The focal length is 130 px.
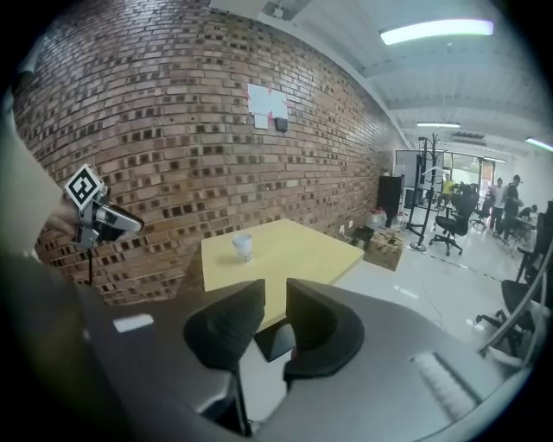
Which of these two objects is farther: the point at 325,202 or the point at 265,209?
the point at 325,202

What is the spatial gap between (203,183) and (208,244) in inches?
13.28

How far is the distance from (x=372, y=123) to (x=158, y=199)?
2.774m

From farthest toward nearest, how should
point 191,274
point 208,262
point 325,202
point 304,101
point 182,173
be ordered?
point 325,202, point 304,101, point 191,274, point 182,173, point 208,262

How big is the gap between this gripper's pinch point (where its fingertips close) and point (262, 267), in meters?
0.389

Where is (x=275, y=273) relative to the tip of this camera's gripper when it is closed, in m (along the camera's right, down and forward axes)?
(0.002, 0.148, 0.325)

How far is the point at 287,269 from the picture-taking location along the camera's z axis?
1.460 feet

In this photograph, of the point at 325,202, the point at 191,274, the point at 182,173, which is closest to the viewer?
the point at 182,173

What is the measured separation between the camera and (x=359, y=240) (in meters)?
1.685

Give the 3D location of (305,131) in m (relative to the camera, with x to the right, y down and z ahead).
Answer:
(0.231, -0.672, 0.927)

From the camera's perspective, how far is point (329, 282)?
37.0 cm

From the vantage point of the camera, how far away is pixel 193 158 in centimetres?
59.4

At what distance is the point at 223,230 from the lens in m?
0.771

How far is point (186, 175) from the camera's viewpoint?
0.594 meters

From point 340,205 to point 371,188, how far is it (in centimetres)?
99.2

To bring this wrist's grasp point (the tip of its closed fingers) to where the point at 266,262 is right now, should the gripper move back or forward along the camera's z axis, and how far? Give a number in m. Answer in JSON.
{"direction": "forward", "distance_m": 0.391}

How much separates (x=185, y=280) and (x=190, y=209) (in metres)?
0.467

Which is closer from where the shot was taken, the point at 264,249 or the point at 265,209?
the point at 264,249

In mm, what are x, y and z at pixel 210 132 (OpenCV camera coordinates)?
(-363, -457, 601)

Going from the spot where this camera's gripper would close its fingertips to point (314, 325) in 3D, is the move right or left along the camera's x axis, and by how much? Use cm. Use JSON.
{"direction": "right", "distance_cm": 3.2}

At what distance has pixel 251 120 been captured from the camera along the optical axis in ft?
2.295

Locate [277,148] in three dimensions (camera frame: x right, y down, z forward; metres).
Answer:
(0.009, -0.466, 0.840)

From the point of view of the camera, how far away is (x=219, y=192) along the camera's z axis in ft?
2.332

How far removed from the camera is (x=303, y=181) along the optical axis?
3.382 ft

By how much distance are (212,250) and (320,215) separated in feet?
3.308

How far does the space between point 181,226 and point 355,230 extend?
79.71 inches

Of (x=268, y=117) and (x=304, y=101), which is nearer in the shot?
(x=268, y=117)
